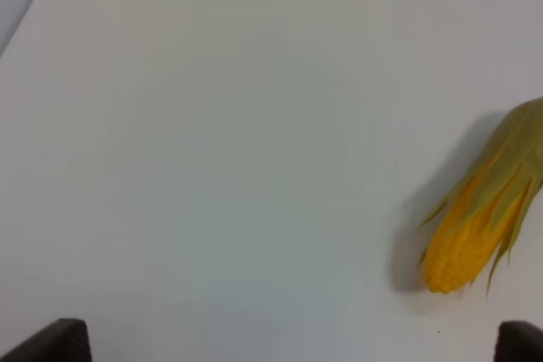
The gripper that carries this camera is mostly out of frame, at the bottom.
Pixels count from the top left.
Prompt: quick check: the corn @ (x=481, y=230) left or right of the tool tip
Format: JSON
Response: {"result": "right"}

Prompt: From where this photo was taken, how far away is the corn @ (x=481, y=230)? Measure in cm. Roughly is fine. Format: JSON
Response: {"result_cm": 35}

